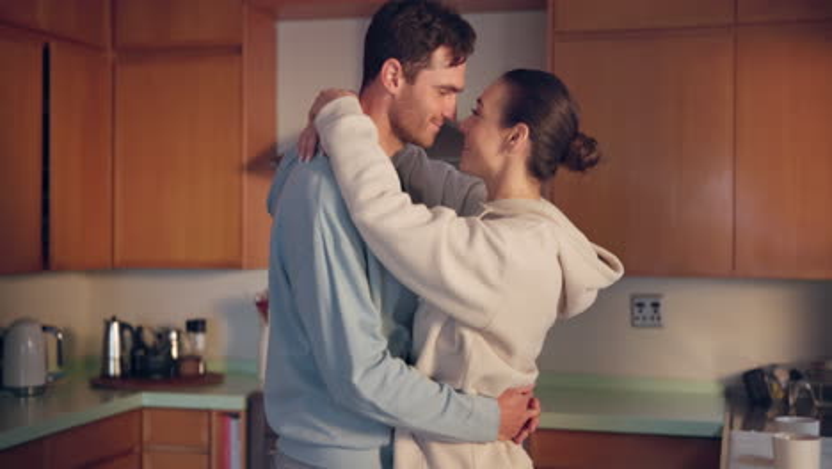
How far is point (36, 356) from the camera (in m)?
3.646
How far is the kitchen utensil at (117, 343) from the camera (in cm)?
409.4
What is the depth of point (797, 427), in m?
2.302
